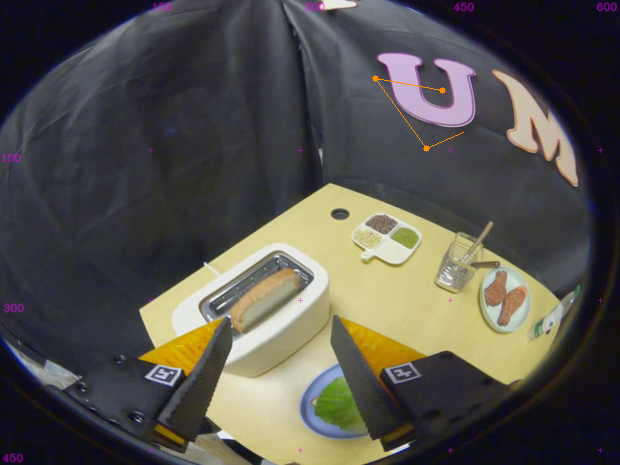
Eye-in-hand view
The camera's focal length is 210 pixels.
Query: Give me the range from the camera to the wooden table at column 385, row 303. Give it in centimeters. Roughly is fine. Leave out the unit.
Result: 40
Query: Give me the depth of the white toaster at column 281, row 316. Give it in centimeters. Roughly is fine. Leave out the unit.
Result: 22
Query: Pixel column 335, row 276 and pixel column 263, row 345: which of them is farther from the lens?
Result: pixel column 335, row 276
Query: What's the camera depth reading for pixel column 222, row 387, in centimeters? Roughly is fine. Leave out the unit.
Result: 26
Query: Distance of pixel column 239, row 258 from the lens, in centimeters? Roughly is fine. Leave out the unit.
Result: 54
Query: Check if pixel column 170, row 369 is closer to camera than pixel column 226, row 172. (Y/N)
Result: Y.
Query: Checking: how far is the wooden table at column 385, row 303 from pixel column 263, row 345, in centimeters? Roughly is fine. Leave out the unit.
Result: 29
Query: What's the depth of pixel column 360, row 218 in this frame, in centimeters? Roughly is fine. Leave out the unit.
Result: 63
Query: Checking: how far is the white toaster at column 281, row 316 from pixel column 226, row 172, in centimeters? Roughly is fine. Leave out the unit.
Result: 60
